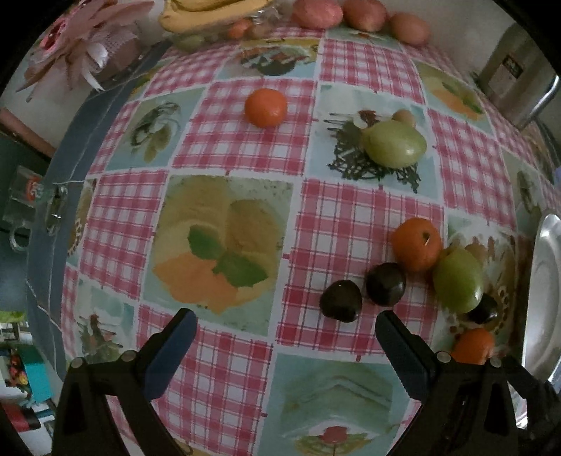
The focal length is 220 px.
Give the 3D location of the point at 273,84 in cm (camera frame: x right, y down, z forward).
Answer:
(-1.1, -17.0, 17.9)

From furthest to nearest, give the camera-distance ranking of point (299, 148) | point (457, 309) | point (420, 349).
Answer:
point (299, 148) → point (457, 309) → point (420, 349)

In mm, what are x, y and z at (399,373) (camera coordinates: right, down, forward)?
(50, 55, 72)

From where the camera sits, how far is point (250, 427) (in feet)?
0.41

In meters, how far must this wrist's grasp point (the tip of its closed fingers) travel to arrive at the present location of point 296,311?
0.02

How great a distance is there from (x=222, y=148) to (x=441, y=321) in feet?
0.77

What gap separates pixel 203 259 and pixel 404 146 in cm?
16.9

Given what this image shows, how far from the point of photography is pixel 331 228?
0.492 ft

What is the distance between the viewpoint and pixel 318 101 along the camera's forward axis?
17.0 cm

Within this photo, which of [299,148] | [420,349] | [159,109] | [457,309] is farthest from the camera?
[159,109]

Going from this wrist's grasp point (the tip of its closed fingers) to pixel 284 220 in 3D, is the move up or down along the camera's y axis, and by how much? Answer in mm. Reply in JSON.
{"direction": "up", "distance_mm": 54}

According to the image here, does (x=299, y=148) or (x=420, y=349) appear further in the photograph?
(x=299, y=148)

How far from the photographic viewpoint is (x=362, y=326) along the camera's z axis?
0.445 feet

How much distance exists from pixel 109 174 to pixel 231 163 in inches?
6.50

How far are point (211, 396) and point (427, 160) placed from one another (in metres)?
0.27

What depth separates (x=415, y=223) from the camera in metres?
0.12

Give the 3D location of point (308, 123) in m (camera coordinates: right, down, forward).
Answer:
(0.022, -0.108, 0.167)

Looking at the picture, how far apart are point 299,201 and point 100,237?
21.2 centimetres

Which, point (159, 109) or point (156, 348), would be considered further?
point (159, 109)

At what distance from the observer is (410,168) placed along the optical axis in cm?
15.1

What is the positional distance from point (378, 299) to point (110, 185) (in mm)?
284

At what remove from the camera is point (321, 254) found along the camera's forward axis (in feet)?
0.48

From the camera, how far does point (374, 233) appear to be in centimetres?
14.6

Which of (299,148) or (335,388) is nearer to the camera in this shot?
(335,388)

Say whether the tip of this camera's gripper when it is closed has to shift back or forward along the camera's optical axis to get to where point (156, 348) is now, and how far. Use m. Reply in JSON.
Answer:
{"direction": "back", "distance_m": 0.064}

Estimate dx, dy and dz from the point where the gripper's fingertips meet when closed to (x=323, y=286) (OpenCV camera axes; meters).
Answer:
(0.027, -0.008, 0.013)

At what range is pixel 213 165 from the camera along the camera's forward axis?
16.7 cm
